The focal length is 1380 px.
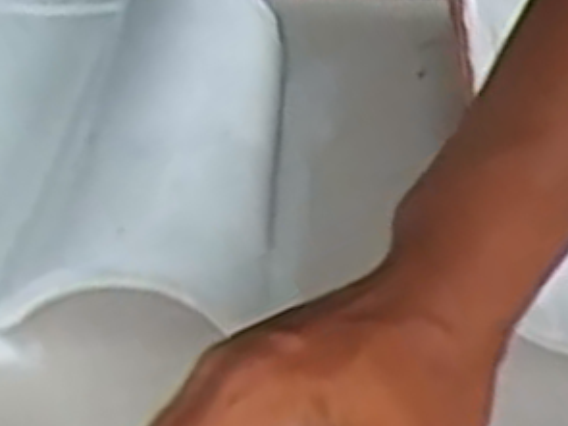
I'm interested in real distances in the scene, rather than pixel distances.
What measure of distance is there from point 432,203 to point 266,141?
365 mm

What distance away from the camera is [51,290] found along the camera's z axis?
68.2cm

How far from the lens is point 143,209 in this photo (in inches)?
28.81

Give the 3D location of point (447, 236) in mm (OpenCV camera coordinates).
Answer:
(51, 7, 429)

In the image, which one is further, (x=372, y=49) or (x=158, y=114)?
(x=372, y=49)

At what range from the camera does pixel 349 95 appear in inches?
33.64

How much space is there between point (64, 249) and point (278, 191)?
0.139 metres

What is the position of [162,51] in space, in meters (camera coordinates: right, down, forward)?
(-0.074, -0.099, 0.840)

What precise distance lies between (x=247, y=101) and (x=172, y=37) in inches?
2.90

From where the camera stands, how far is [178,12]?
2.863 feet

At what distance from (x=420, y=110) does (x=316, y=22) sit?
10.4 centimetres

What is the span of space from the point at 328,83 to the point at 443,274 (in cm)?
44.0

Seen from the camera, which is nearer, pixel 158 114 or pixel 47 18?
pixel 158 114

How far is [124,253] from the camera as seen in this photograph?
2.296 ft

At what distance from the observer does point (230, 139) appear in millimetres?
794

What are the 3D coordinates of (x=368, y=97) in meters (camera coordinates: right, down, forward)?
(0.053, -0.072, 0.859)

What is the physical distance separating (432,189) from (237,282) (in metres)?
0.278

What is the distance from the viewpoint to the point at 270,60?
87.3cm

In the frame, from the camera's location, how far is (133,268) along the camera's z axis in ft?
2.271

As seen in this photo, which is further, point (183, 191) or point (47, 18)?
point (47, 18)

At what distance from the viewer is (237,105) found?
81.4 centimetres
